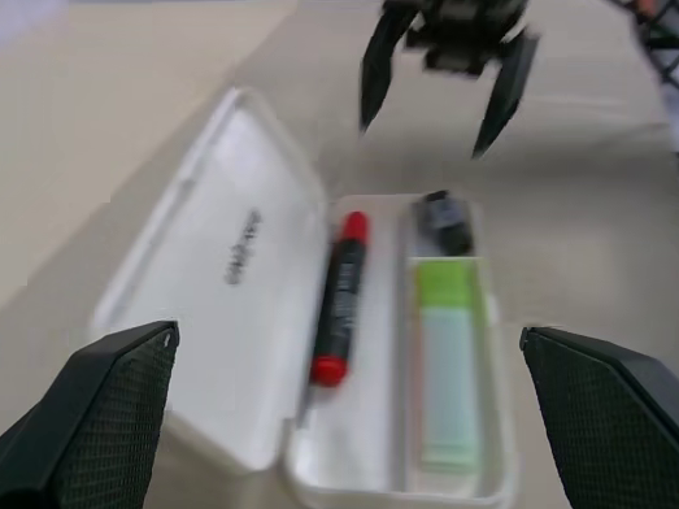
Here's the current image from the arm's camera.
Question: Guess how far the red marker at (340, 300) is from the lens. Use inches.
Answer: 9.9 inches

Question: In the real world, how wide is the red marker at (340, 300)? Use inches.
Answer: 0.7 inches

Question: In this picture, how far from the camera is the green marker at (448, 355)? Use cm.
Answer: 22.3 centimeters

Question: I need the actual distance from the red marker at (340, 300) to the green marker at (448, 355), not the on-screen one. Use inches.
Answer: 2.3 inches

